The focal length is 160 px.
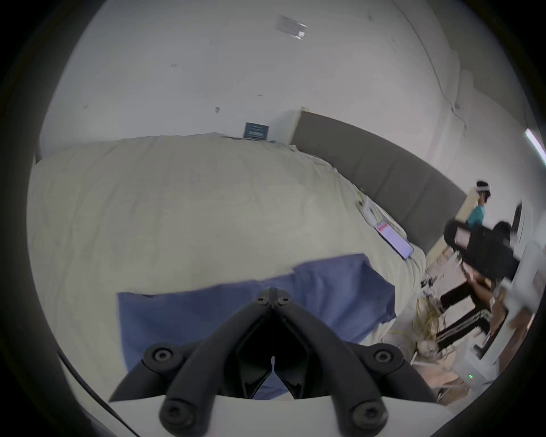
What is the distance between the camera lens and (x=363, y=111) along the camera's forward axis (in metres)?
1.29

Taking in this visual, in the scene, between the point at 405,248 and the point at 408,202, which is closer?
the point at 405,248

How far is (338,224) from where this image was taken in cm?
44.6

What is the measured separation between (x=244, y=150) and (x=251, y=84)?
57.5 centimetres

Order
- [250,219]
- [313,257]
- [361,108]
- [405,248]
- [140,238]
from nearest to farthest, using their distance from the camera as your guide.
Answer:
[140,238]
[313,257]
[250,219]
[405,248]
[361,108]

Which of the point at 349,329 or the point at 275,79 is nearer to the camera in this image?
the point at 349,329

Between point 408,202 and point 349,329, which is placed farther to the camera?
point 408,202

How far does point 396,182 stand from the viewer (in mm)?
515

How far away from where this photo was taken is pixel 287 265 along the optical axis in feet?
0.97

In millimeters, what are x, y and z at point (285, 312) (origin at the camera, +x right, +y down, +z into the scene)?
(6, 49, 76)

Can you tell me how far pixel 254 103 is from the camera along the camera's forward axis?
3.058 feet

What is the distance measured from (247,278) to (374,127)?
2136 mm

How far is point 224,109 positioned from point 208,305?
3.663 feet

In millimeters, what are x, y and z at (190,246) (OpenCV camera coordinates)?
(-148, 48, 260)

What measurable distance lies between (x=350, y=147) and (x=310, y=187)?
0.37m

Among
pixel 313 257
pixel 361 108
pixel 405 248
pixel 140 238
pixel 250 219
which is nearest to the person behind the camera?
pixel 140 238

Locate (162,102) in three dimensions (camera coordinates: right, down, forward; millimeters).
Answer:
(-680, -713, 661)

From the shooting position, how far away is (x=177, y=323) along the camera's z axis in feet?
0.50

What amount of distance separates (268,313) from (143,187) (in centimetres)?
43.7

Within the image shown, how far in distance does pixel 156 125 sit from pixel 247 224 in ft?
3.25

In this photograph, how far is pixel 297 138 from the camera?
106.3 centimetres

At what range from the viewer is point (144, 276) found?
0.19m

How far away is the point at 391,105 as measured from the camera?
4.379ft
